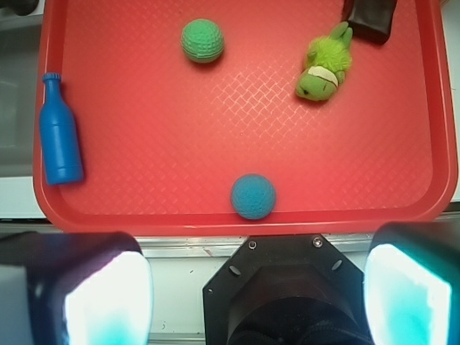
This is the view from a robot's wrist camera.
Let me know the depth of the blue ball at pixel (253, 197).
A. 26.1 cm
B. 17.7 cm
A
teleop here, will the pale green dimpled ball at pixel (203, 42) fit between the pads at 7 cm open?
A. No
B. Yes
B
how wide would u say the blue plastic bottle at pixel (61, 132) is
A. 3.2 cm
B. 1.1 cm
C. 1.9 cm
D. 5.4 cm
A
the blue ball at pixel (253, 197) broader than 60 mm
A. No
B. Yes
A
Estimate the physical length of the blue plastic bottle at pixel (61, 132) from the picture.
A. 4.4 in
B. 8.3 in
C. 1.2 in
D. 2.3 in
A
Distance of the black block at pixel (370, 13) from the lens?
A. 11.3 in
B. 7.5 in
A
